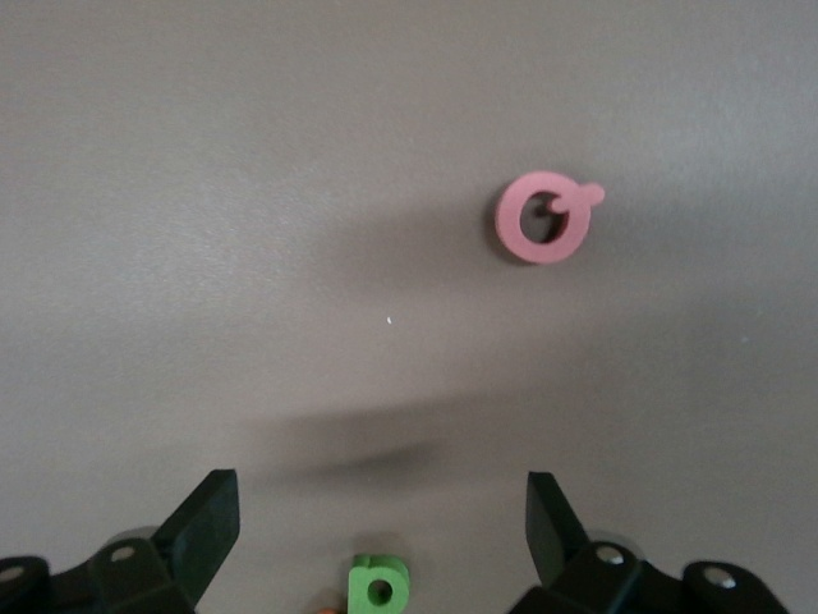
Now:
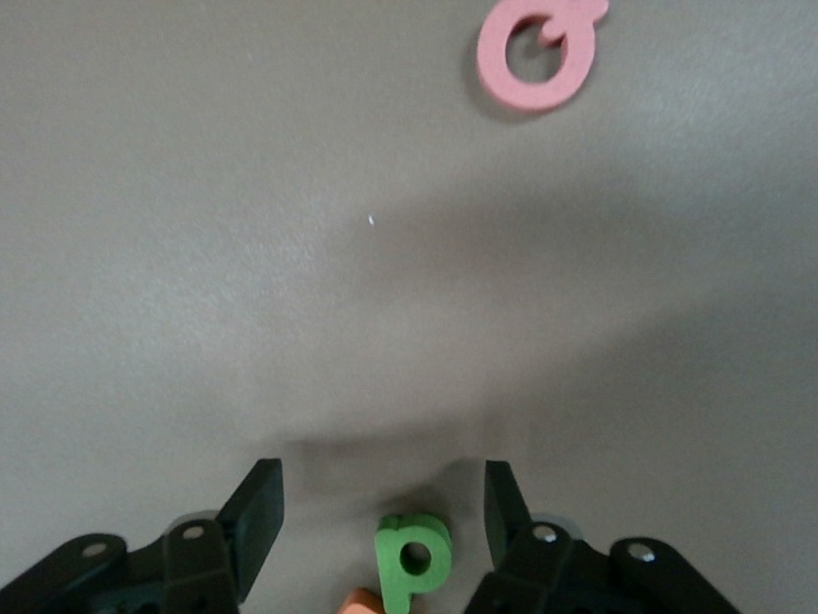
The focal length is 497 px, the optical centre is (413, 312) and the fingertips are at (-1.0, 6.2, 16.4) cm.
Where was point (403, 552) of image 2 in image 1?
[370, 586]
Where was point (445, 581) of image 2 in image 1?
[401, 612]
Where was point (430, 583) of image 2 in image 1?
[388, 612]
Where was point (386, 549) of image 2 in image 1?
[357, 583]
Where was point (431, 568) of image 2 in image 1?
[391, 601]
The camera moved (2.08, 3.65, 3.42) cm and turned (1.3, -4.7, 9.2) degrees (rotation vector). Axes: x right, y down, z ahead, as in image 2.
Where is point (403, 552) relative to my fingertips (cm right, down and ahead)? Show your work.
Match in image 1: (370, 586)
Lens distortion: small
With the camera's turn undone = (370, 586) rotated by (-1.3, 4.7, -9.2) degrees = (456, 601)
Disparity in x = 456 − 403 = 53 px
Pixels from centre = 456 − 413 = 43 px
Depth = (focal length × move right − pixels from centre × move ahead) ÷ disparity = (497 × 2.08 − 43 × 3.42) ÷ 53 = (1033.76 − 147.06) ÷ 53 = 886.7 ÷ 53 = 16.7 cm
Right of the camera = (x − centre x) × depth ÷ focal length = (403 − 413) × 16.7 ÷ 497 = -0.3 cm
Down from the camera = (y − centre y) × depth ÷ focal length = (552 − 312) × 16.7 ÷ 497 = 8.1 cm
From the fingertips = (right, down, depth) − fingertips = (-0.3, 8.1, 16.7) − (-1.0, 6.2, 16.4) = (0.7, 1.9, 0.3) cm
Would closing now pinch that exact spot? no
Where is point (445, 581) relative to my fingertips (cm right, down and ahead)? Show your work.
Match in image 1: (401, 612)
Lens distortion: small
With the camera's turn undone = (401, 612) rotated by (-1.3, 4.7, -9.2) degrees = (492, 624)
Disparity in x = 492 − 445 = 47 px
Pixels from centre = 492 − 413 = 79 px
Depth = (focal length × move right − pixels from centre × move ahead) ÷ disparity = (497 × 2.08 − 79 × 3.42) ÷ 47 = (1033.76 − 270.18) ÷ 47 = 763.58 ÷ 47 = 16.2 cm
Right of the camera = (x − centre x) × depth ÷ focal length = (445 − 413) × 16.2 ÷ 497 = 1.0 cm
Down from the camera = (y − centre y) × depth ÷ focal length = (581 − 312) × 16.2 ÷ 497 = 8.8 cm
From the fingertips = (right, down, depth) − fingertips = (1.0, 8.8, 16.2) − (-1.0, 6.2, 16.4) = (2.0, 2.6, -0.2) cm
Would closing now pinch that exact spot? no
